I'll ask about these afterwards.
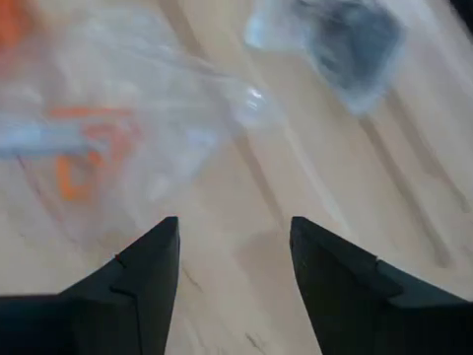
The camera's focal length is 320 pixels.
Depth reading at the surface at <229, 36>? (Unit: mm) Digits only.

271

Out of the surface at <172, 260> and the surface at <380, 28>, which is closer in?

surface at <172, 260>

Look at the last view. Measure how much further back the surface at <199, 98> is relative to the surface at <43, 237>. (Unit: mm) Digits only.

57

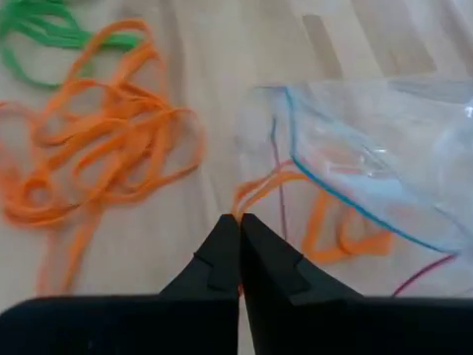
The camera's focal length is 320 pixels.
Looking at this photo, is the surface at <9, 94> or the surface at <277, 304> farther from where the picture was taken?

surface at <9, 94>

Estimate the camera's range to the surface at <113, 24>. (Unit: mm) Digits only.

187

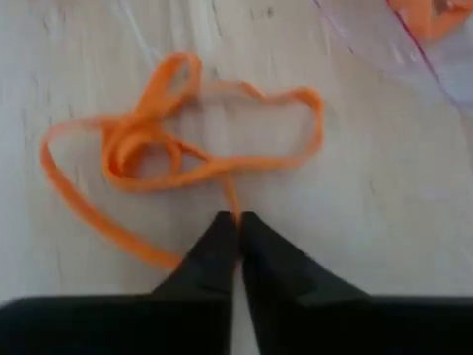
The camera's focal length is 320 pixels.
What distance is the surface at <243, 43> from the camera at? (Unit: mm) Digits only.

113

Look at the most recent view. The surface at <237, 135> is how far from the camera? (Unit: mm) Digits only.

109

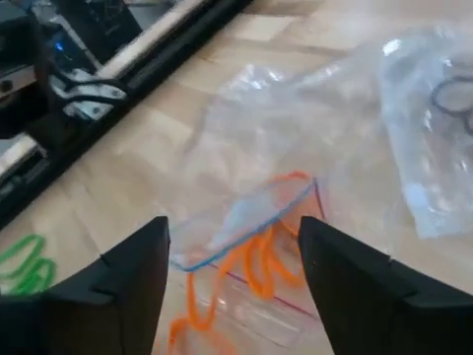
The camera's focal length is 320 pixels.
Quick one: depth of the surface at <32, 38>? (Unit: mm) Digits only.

135

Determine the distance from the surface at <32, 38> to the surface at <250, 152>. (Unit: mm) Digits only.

160

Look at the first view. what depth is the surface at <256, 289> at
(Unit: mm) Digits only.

228

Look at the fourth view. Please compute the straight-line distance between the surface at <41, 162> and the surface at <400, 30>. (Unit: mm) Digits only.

375

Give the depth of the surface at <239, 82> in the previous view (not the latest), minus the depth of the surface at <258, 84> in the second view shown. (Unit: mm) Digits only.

-92

